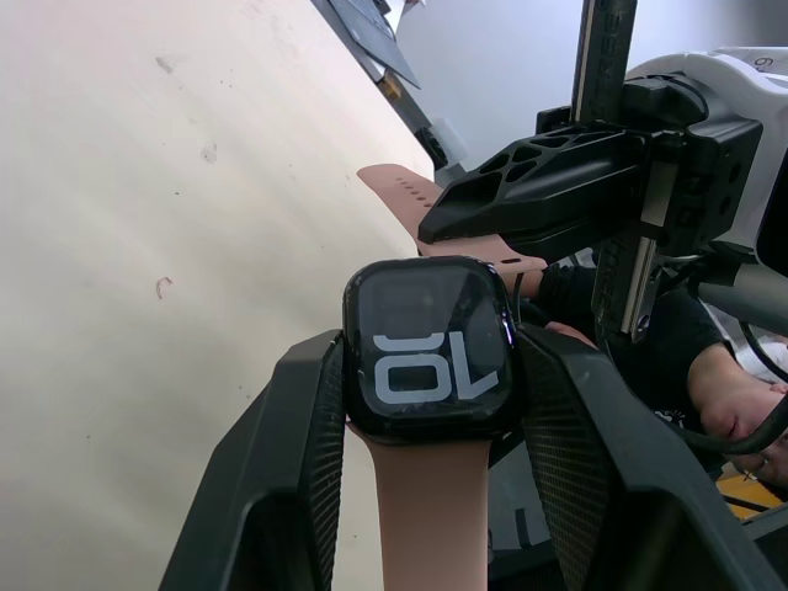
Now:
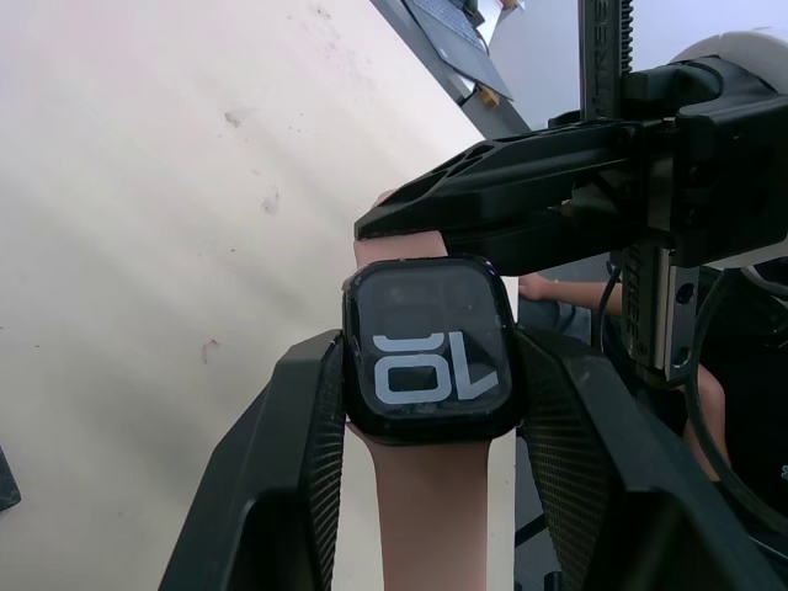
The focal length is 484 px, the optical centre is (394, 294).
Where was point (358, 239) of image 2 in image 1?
moved
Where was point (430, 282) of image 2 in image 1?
moved
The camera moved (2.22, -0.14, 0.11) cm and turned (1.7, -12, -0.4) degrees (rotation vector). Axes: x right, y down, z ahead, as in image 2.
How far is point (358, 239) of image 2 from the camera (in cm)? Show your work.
Same point in image 1: it moved, so can't triangulate
Estimated depth ≈ 11.4 cm
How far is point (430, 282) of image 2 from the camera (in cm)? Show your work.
Same point in image 1: it moved, so can't triangulate
Estimated depth ≈ 9.9 cm
